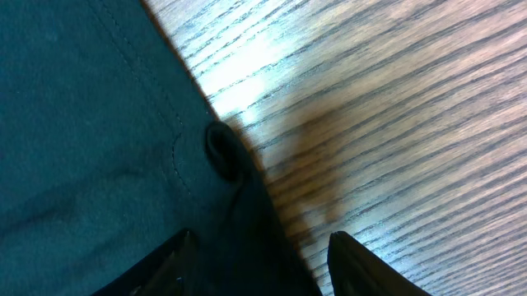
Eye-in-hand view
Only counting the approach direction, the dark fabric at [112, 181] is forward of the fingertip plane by 1.0 inches.
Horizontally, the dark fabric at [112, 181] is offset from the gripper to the left.
